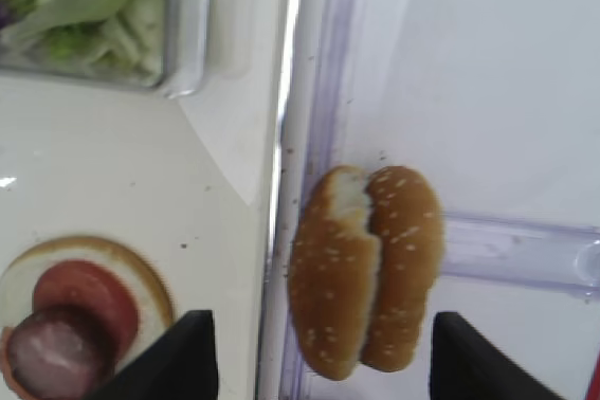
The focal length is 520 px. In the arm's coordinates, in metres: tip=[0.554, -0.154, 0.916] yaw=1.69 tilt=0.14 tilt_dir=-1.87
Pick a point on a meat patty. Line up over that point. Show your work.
Meat patty: pixel (61, 351)
Where the gripper would land: (344, 250)
Offset right in the picture ~ -0.136 m
Offset up in the picture ~ -0.075 m
Picture right, in the arm's axes = (cos(yaw), sin(yaw)) = (cos(1.69), sin(1.69)) = (-0.119, 0.993)
Picture up, in the arm's axes = (-sin(yaw), cos(yaw)) = (-0.993, -0.119)
Move = offset right * picture right + offset up * picture up = -0.136 * (-0.119, 0.993) + (-0.075) * (-0.993, -0.119) = (0.091, -0.126) m
Goal = tip + move = (0.554, -0.154) + (0.091, -0.126) = (0.645, -0.280) m
Distance to move = sqrt(0.091**2 + (-0.126)**2) = 0.155 m
Lined up already (within 0.02 m)? 0.155 >= 0.02, so no
